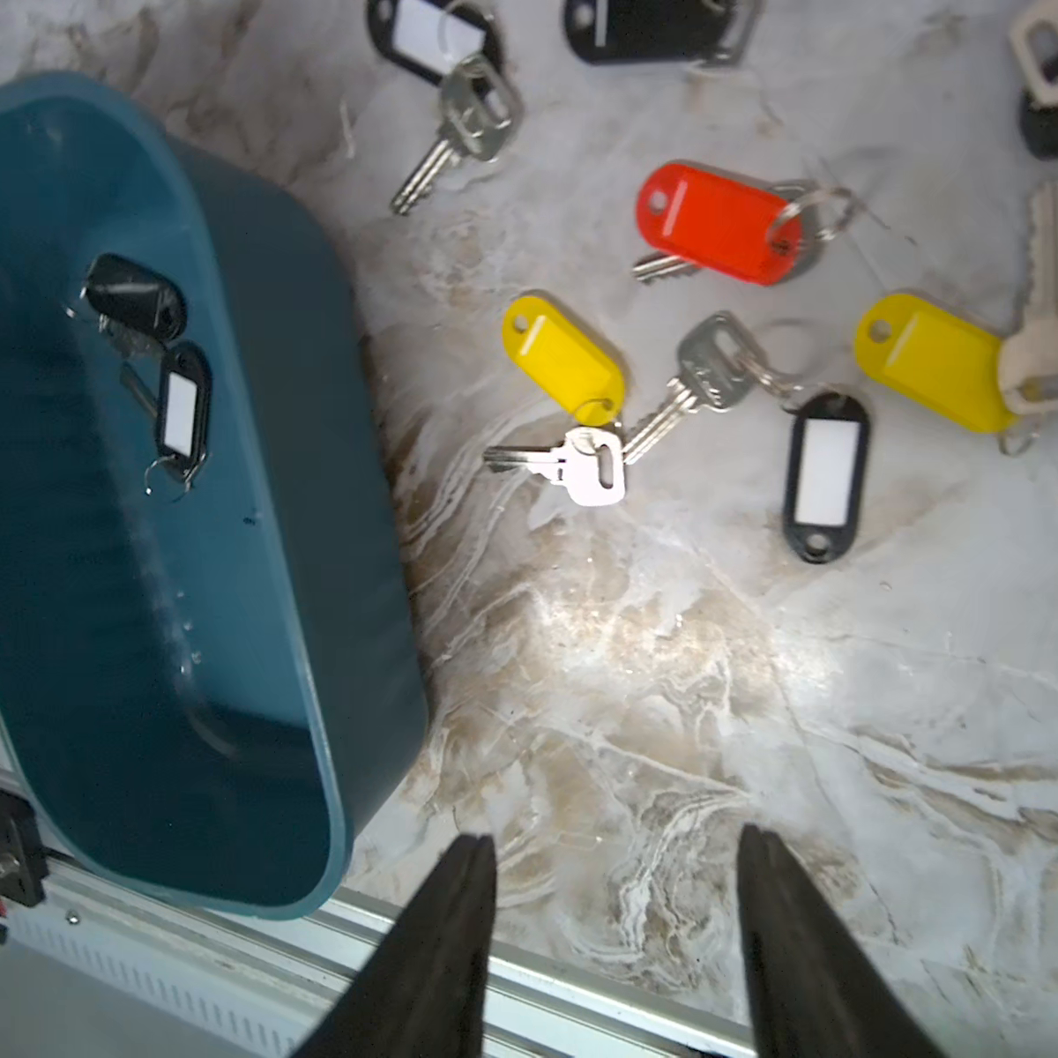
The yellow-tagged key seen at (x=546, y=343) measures 2.2 centimetres across.
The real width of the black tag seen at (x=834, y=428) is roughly 2.2 centimetres.
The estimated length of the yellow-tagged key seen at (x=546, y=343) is 4.9 centimetres.
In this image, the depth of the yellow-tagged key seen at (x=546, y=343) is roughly 19.3 centimetres.
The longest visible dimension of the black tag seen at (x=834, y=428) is 4.8 centimetres.
